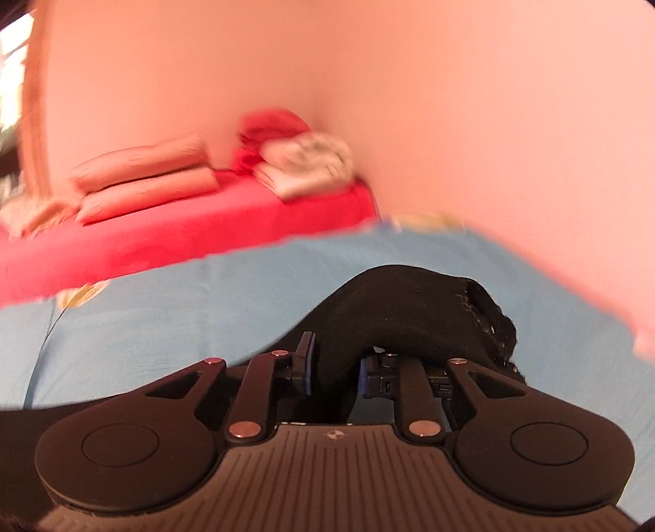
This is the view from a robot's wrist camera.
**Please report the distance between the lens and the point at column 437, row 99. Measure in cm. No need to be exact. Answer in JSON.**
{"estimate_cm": 62}

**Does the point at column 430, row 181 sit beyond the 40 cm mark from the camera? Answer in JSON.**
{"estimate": true}

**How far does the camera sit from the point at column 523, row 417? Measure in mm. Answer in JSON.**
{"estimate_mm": 53}

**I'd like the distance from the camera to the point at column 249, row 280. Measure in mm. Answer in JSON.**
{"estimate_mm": 332}

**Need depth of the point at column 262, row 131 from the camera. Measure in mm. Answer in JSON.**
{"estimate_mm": 1134}

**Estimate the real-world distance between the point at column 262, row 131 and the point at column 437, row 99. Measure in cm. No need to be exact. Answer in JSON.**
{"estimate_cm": 75}

